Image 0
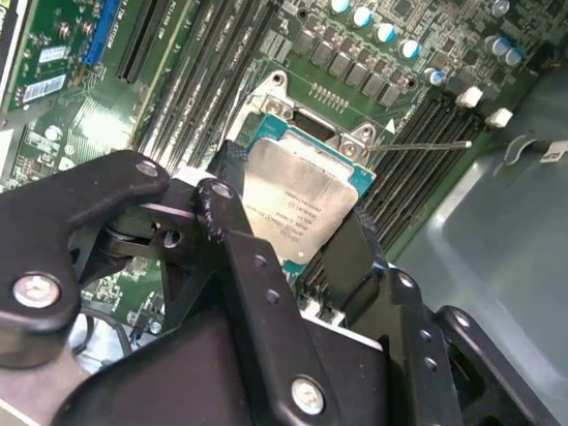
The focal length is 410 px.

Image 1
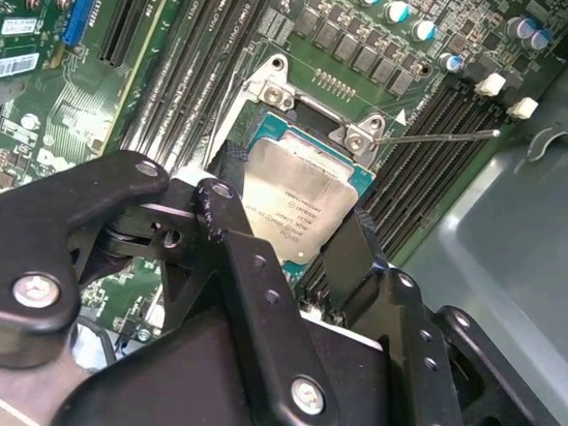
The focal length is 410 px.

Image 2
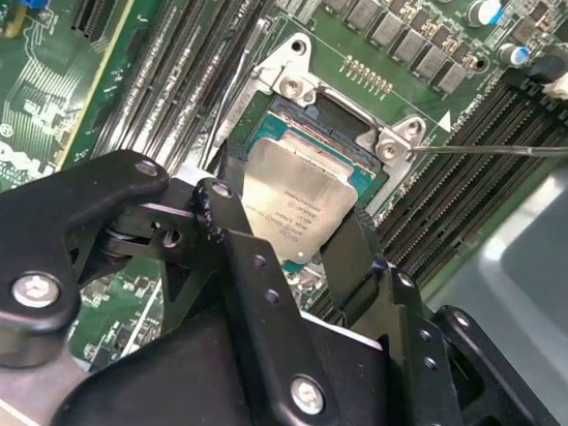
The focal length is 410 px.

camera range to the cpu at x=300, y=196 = 5.9in.
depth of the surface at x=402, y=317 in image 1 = 4.0in.
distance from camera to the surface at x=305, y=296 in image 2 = 7.9in.
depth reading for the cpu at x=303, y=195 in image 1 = 5.9in.
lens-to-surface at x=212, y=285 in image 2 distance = 3.6in.
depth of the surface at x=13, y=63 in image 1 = 5.7in.
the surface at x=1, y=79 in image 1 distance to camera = 5.5in.
